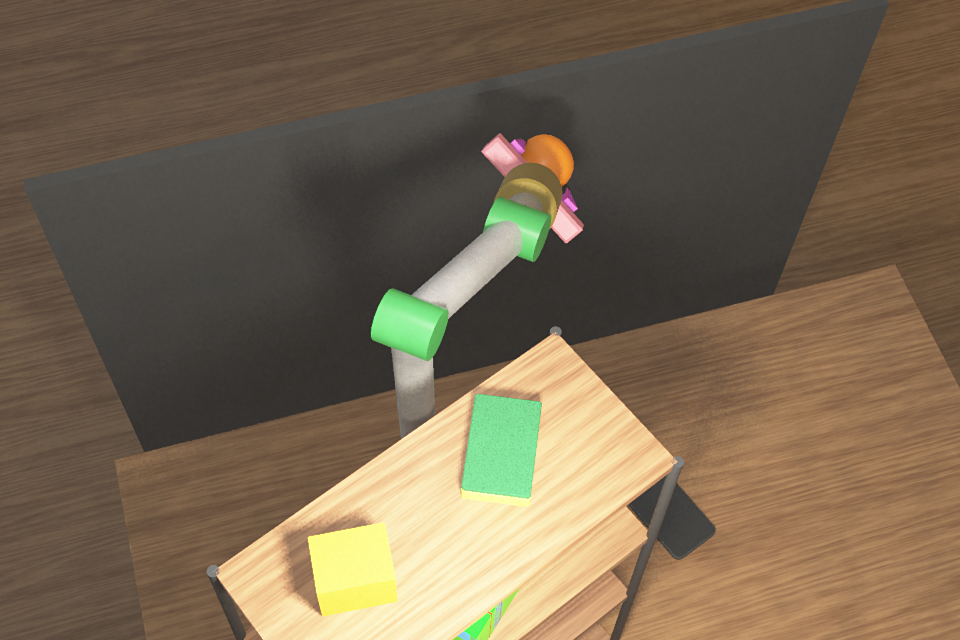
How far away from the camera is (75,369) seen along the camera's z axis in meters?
2.829

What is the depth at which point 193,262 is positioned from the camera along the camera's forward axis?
6.571ft

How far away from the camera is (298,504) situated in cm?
188.6

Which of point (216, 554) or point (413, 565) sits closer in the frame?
point (413, 565)

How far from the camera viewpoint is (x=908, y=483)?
192.1cm

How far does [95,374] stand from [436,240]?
40.20 inches

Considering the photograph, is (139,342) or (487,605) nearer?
(487,605)

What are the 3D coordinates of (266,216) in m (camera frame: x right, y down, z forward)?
(-0.304, -0.147, 1.958)

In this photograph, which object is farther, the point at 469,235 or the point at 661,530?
the point at 469,235

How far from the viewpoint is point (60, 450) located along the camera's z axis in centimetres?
273.8

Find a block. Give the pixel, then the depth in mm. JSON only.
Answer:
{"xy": [353, 569], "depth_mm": 1174}

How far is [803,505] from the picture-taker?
1902 millimetres

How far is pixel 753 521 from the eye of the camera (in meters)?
1.888

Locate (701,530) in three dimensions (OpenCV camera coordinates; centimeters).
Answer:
(30.1, 28.6, 187.1)

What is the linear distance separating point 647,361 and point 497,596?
836 millimetres

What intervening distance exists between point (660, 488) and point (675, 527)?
0.195ft

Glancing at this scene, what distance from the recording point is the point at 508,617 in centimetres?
141.1

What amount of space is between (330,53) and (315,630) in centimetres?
225.6
